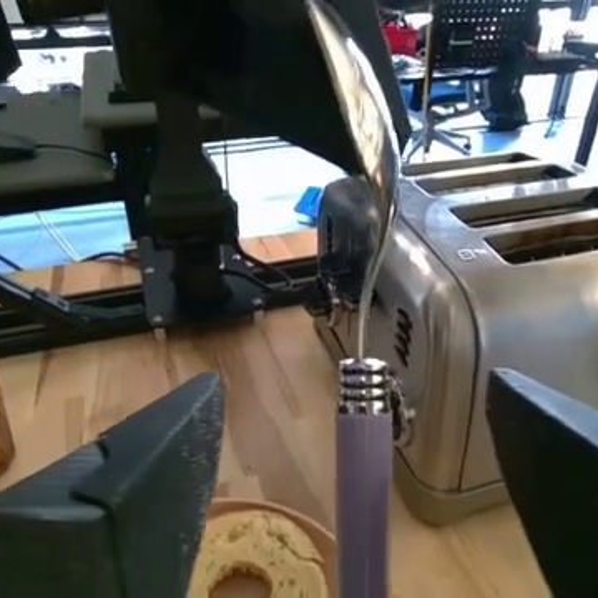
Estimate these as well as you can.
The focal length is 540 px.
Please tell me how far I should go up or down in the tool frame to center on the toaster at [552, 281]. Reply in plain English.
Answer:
The up/down move of the end effector in its own frame that lines it up with the toaster at [552, 281] is 5.0 cm down.
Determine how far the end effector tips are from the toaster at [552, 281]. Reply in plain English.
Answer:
The straight-line distance between the gripper tips and the toaster at [552, 281] is 26.6 cm.
